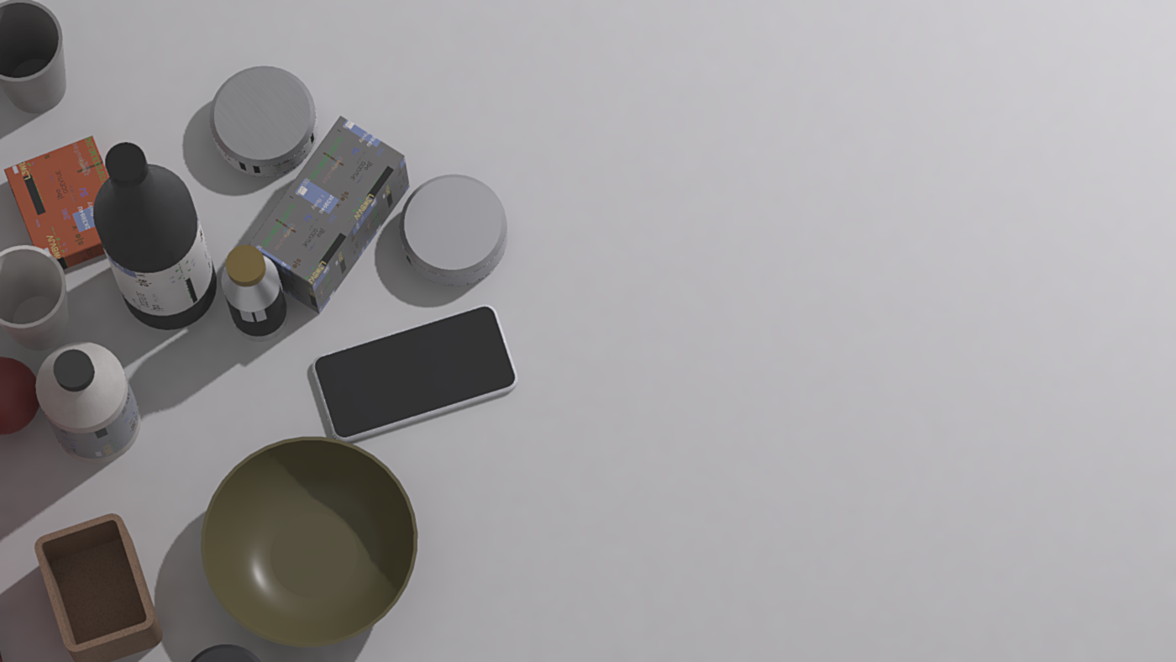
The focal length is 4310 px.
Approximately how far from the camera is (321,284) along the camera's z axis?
11.087 feet

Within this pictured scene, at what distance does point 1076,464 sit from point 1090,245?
0.18 meters

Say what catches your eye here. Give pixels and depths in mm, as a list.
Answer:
- bowl (309, 541): 3372 mm

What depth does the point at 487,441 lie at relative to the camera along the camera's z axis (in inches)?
133.77

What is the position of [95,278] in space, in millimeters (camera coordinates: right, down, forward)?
(-393, -42, 3441)

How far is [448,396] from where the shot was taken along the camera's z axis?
3.40 metres

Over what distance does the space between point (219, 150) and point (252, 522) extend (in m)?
0.31

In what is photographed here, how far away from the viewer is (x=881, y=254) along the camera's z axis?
343.8 centimetres

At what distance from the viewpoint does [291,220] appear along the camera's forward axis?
3.37 meters

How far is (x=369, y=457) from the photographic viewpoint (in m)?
3.34

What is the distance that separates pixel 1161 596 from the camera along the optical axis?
3354 mm

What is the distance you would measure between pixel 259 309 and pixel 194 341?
103mm

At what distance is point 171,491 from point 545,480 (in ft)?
0.96

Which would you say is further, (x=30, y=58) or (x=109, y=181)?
(x=30, y=58)

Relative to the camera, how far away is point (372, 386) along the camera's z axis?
133.99 inches

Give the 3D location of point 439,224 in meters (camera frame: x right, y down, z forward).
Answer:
(-0.117, -0.084, 3.413)
